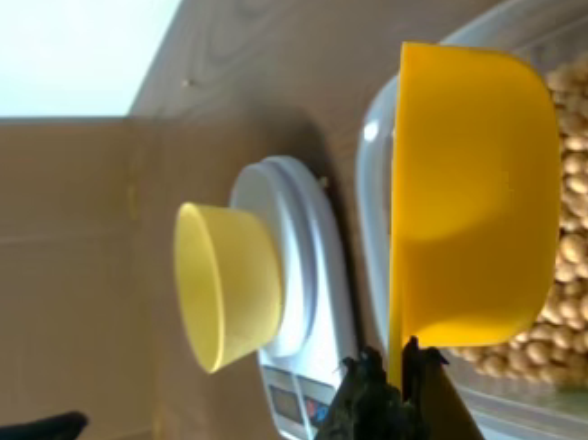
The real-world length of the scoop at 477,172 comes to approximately fifty-eight millimetres.
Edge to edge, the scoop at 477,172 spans thirty-three millimetres.
